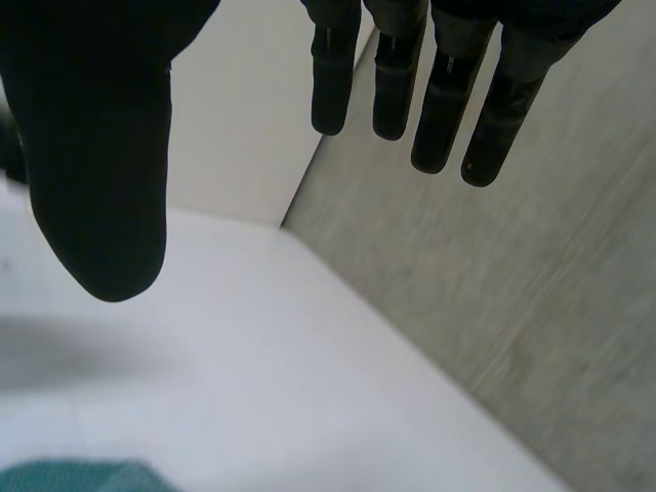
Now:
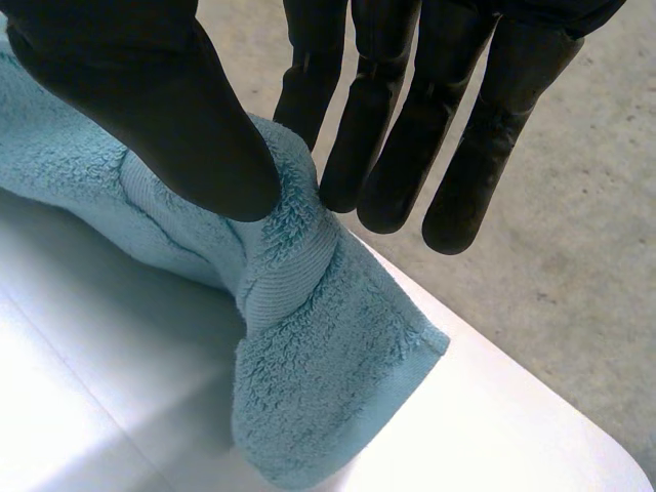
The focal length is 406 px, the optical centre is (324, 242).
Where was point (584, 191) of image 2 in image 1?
out of view
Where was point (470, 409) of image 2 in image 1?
out of view
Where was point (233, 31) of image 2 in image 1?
[387, 213]
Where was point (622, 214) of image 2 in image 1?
out of view
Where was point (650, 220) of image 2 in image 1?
out of view
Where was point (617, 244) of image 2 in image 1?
out of view
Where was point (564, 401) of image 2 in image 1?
out of view
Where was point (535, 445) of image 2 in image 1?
out of view
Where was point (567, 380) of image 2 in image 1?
out of view
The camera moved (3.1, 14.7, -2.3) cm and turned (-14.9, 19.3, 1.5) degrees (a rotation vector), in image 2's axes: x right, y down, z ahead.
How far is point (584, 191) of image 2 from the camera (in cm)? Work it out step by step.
In image 1: out of view, so can't triangulate
Depth ≈ 57.1 cm
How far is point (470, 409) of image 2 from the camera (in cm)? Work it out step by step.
In image 1: out of view, so can't triangulate
Depth ≈ 46.3 cm
